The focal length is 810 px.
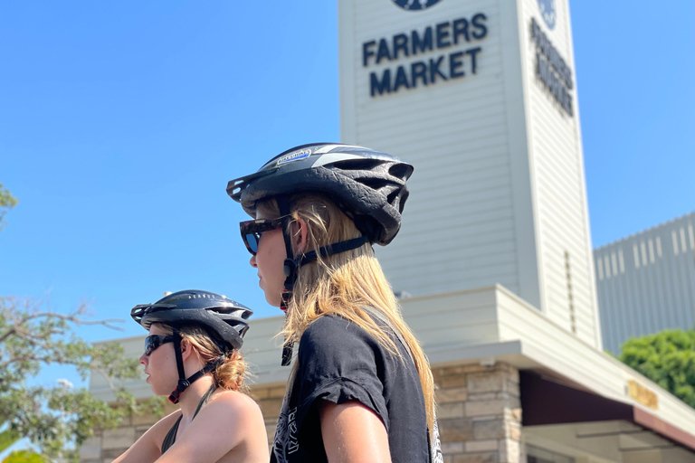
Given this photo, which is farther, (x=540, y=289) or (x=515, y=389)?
(x=540, y=289)

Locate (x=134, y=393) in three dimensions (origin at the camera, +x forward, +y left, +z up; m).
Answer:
(13.09, 3.45, -2.63)

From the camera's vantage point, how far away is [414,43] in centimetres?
1683

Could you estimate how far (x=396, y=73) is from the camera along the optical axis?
667 inches

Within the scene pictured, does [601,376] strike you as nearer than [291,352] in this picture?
No

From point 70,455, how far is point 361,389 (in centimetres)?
1295

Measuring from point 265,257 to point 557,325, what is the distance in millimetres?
11286

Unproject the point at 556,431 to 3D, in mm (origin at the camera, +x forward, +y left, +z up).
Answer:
(12727, -3300, -3157)

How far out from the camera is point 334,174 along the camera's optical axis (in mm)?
1912

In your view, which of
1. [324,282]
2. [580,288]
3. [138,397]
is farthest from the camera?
[580,288]

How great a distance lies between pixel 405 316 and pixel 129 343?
5.15 m

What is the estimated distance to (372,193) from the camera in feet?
6.40

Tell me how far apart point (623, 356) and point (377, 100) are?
26.1m

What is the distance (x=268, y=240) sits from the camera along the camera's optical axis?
1949 millimetres

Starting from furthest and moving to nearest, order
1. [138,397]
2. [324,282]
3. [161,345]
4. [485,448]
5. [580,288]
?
1. [580,288]
2. [138,397]
3. [485,448]
4. [161,345]
5. [324,282]

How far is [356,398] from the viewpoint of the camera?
4.89ft

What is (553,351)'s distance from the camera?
12383mm

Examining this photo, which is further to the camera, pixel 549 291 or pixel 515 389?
pixel 549 291

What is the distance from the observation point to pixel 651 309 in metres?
52.9

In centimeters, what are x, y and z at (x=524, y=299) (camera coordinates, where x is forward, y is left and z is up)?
(1419, -311, -120)

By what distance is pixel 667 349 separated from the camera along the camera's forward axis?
36.8m

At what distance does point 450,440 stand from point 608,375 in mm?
5440

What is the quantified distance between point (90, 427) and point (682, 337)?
33.6m
